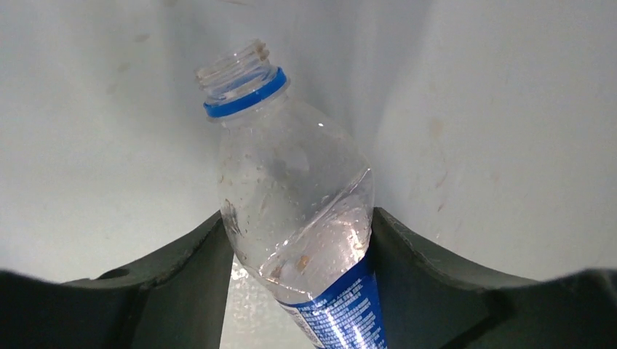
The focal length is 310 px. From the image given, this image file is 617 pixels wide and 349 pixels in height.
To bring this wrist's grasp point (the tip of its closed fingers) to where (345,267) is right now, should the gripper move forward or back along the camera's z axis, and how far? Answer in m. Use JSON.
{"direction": "back", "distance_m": 0.025}

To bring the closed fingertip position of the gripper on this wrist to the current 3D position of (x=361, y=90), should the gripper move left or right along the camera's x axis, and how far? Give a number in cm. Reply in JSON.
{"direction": "right", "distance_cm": 2.7}

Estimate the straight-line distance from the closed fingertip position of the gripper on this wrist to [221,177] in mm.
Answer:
48

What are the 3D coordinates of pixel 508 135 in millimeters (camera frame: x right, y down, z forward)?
(113, -23, 177)

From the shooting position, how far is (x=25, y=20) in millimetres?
120

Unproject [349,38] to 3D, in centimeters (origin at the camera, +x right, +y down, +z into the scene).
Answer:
(1.8, -6.2, 14.1)

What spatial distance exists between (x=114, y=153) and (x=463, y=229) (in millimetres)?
205

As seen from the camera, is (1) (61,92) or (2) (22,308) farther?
(1) (61,92)

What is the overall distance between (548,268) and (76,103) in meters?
0.316

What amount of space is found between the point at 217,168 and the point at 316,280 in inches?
2.97

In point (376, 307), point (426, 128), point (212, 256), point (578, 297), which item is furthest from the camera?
point (426, 128)

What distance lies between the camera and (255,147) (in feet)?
0.388

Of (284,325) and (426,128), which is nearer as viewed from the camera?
(426,128)

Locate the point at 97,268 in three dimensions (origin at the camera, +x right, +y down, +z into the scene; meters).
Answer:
(-0.119, 0.052, 0.173)

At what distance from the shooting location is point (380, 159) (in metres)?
0.171

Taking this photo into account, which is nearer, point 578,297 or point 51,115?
point 578,297

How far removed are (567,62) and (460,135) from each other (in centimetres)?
6.5

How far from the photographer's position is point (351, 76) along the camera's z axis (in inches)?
5.86

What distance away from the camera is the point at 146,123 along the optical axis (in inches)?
5.64

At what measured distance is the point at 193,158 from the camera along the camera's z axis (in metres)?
0.154

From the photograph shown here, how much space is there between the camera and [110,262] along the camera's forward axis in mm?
172

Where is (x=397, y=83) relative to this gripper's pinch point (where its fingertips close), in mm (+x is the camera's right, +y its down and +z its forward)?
(45, -63, 4)

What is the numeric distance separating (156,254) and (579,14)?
21.4 centimetres

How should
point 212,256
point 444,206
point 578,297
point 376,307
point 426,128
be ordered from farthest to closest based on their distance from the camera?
1. point 444,206
2. point 426,128
3. point 376,307
4. point 212,256
5. point 578,297

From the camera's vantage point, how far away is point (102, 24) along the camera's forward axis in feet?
0.407

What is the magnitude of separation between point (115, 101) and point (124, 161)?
0.094 feet

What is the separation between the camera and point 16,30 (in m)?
0.121
